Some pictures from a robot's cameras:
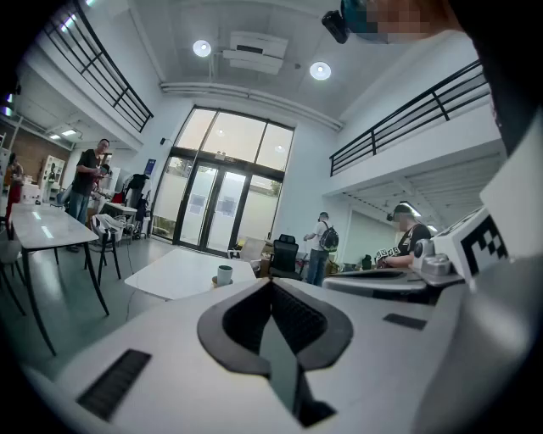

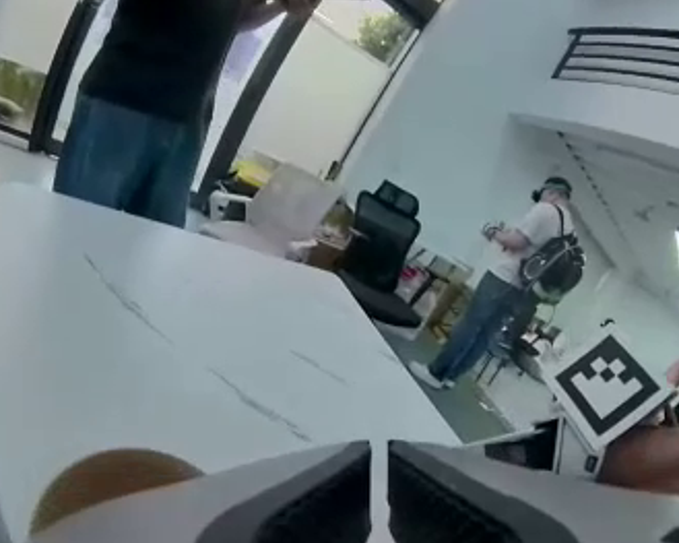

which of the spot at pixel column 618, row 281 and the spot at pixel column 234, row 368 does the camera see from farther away the spot at pixel column 618, row 281
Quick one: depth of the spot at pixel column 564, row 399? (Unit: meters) 0.16m
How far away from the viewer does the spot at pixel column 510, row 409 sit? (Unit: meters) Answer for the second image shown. 2.71m
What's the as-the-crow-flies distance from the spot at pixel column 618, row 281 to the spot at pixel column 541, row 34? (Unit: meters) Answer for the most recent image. 4.58m
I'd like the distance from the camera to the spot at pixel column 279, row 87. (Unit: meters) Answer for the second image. 2.51m
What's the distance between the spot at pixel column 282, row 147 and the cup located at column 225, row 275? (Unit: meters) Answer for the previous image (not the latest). 4.07m
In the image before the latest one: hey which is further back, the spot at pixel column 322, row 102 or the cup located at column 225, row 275 the spot at pixel column 322, row 102
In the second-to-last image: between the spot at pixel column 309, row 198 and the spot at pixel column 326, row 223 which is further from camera the spot at pixel column 309, row 198
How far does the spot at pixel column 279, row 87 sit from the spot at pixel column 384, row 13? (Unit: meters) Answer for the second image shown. 1.19m
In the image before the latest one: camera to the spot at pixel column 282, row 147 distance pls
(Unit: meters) 3.77m
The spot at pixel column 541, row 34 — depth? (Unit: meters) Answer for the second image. 2.41m
